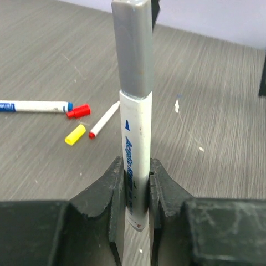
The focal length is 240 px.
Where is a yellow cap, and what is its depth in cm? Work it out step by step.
Pixel: (74, 135)
Endpoints: (66, 144), (84, 126)
Span in pixels = √((84 − 66)² + (144 − 126)²) = 25 px
True span ≈ 3.4 cm
Depth = focal length × true span ÷ span in pixels = 240 × 3.4 ÷ 25 = 32.6 cm
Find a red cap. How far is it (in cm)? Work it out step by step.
Pixel: (78, 111)
Endpoints: (66, 115), (90, 108)
Span in pixels = √((90 − 66)² + (115 − 108)²) = 25 px
True span ≈ 3.4 cm
Depth = focal length × true span ÷ span in pixels = 240 × 3.4 ÷ 25 = 32.6 cm
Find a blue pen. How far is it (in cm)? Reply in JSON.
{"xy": [18, 106], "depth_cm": 34.1}
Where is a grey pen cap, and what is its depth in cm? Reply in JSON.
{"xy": [133, 50], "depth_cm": 7.4}
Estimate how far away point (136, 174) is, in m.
0.11
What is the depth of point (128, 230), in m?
0.25
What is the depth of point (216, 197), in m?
0.28
